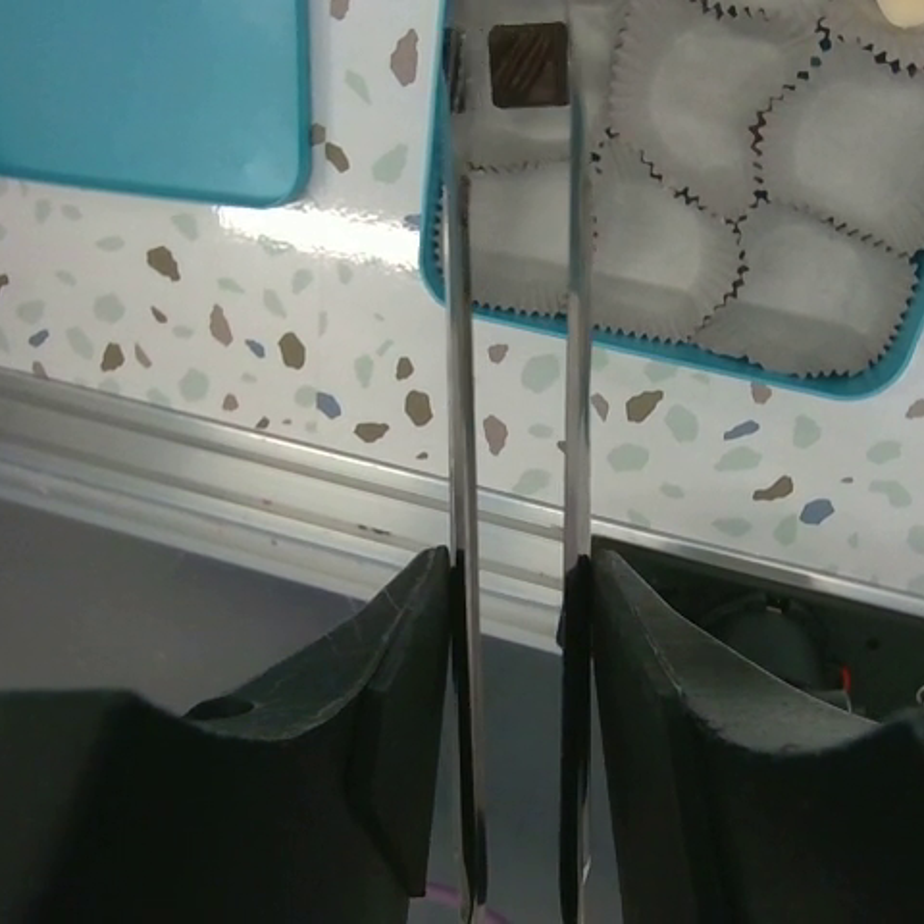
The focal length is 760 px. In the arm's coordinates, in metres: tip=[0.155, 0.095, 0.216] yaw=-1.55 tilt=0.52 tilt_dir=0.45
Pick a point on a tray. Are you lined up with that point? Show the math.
Tray: pixel (168, 97)
Where the gripper would land: (625, 350)
Offset right in the picture ≈ -0.214 m
Offset up in the picture ≈ 0.097 m
Picture right, in the arm's axes = (cos(yaw), sin(yaw)) = (cos(-1.55), sin(-1.55)) = (0.021, -1.000)
Picture up, in the arm's axes = (-sin(yaw), cos(yaw)) = (1.000, 0.021)
Move = offset right · picture right + offset up · picture up = -0.214 · (0.021, -1.000) + 0.097 · (1.000, 0.021) = (0.093, 0.216) m
Target = tip + move = (0.155, 0.095) + (0.093, 0.216) = (0.248, 0.311) m
Length of the move = √(0.093² + 0.216²) = 0.235 m
Lined up (within 0.02 m)? 0.235 ≥ 0.02, so no
